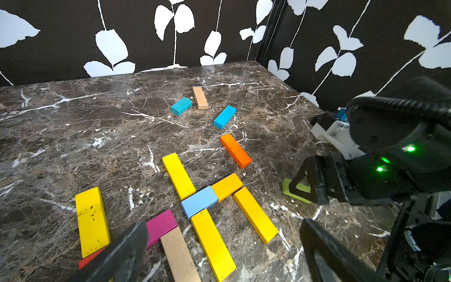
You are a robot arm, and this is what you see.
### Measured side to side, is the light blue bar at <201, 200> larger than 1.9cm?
yes

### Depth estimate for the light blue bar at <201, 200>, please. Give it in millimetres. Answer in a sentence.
The z-distance from the camera to the light blue bar at <201, 200> is 280mm.

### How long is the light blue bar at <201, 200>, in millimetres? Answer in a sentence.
The maximum extent of the light blue bar at <201, 200> is roughly 60mm.

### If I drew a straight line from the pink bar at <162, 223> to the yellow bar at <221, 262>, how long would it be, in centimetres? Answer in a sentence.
Between the pink bar at <162, 223> and the yellow bar at <221, 262>, the distance is 10.3cm.

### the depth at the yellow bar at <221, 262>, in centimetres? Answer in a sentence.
From the viewpoint of this photo, the yellow bar at <221, 262> is 22.8cm away.

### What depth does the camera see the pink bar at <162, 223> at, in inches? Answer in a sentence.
The estimated depth of the pink bar at <162, 223> from the camera is 9.6in.

